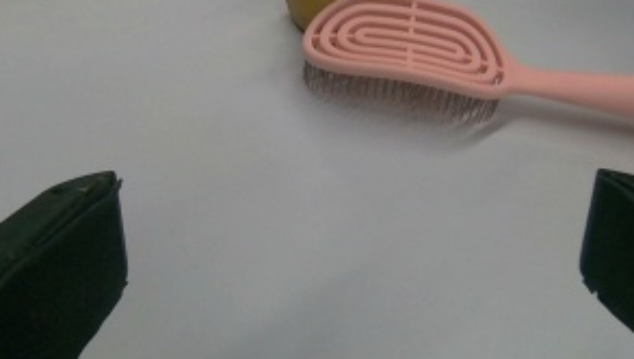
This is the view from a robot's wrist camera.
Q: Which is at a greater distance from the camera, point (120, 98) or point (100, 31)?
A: point (100, 31)
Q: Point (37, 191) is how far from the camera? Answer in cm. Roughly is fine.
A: roughly 20 cm
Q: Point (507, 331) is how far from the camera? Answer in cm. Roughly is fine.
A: roughly 18 cm
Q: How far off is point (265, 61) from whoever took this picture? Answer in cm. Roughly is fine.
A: roughly 29 cm
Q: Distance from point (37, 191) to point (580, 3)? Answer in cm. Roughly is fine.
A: roughly 44 cm
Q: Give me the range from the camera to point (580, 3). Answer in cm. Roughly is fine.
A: roughly 41 cm
